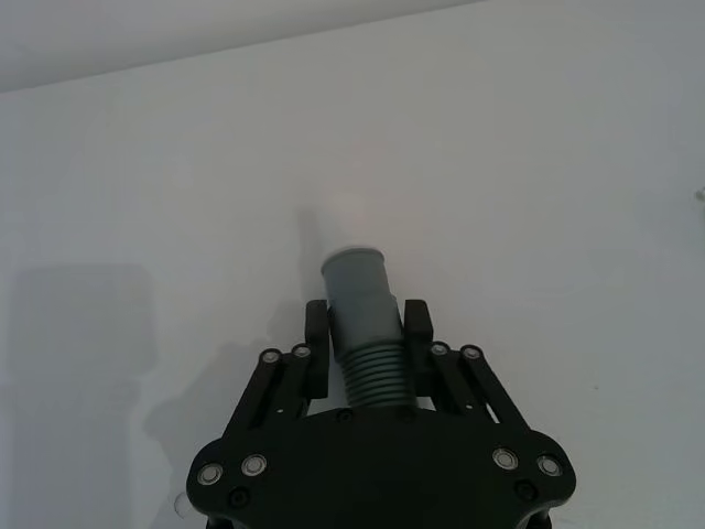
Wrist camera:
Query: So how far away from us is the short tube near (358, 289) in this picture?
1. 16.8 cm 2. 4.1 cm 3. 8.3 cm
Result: 1
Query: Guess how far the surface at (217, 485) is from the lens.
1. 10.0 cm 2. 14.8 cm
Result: 1
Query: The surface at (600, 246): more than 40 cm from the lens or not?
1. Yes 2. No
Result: 2
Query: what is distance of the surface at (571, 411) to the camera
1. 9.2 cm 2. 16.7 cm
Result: 2
